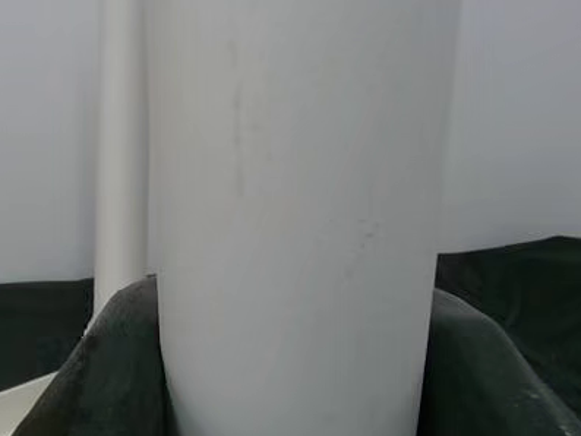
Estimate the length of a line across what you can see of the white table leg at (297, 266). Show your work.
Real size ≈ 3.1 cm
Edge pixels: (155, 266), (433, 266)
Size in pixels = 433 − 155 = 278 px
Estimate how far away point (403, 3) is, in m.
0.057
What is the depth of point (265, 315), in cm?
6.1
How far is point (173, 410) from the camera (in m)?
0.069
